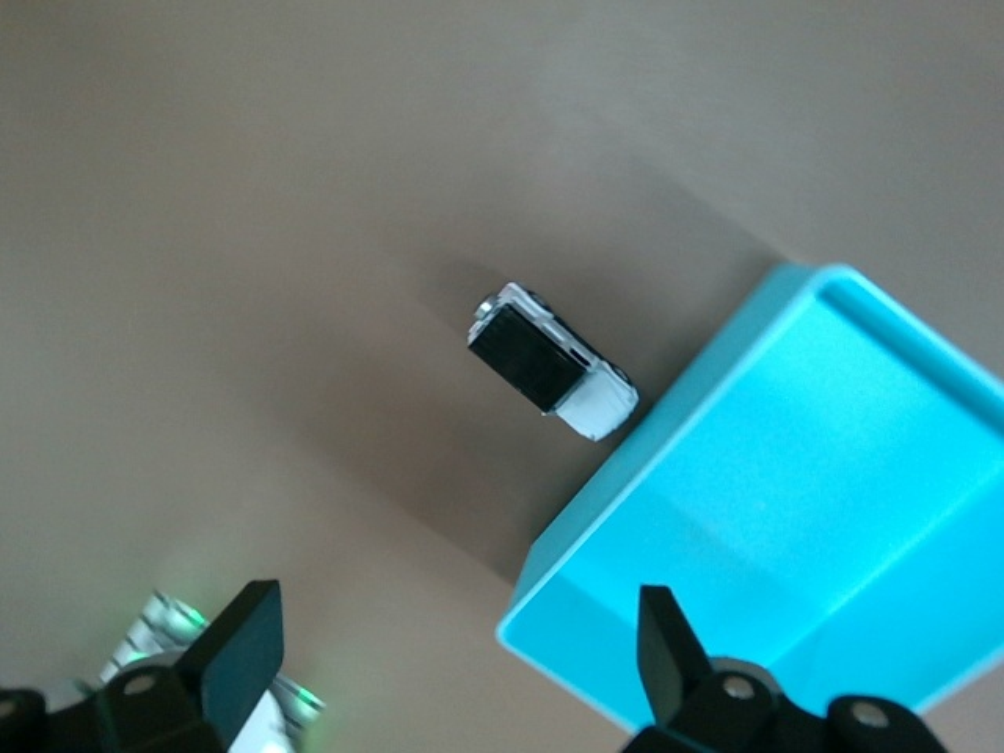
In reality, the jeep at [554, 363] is 5.3 cm wide.
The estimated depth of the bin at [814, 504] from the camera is 45.7 cm.
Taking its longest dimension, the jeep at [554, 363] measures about 12.9 cm.
